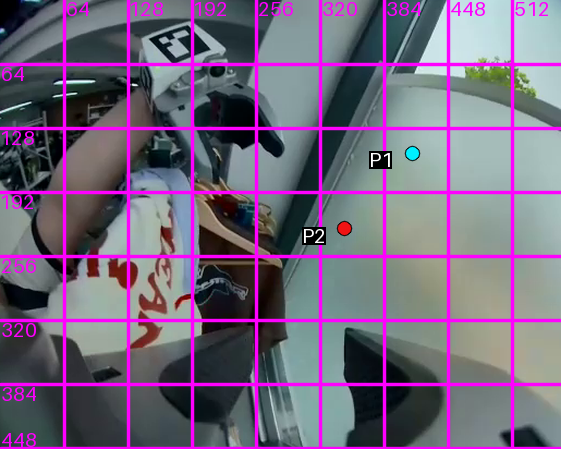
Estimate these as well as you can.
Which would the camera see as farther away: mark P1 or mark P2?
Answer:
mark P2
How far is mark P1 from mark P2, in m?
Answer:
0.238 meters
